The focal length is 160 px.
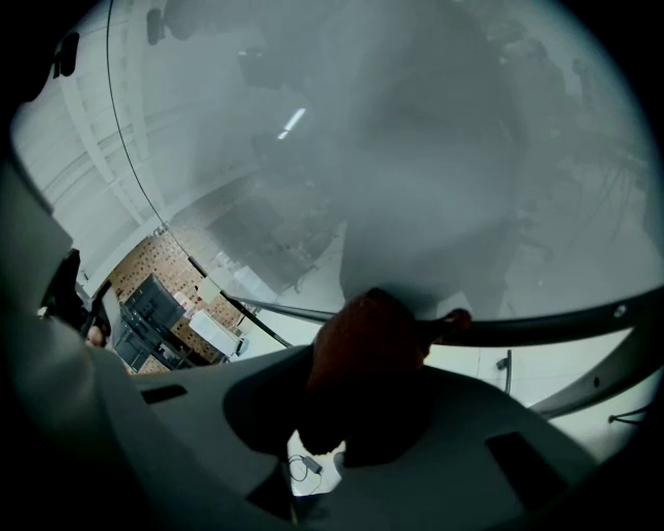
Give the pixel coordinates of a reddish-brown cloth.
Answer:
(363,347)

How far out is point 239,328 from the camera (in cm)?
239.5

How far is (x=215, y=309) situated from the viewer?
240.3 centimetres
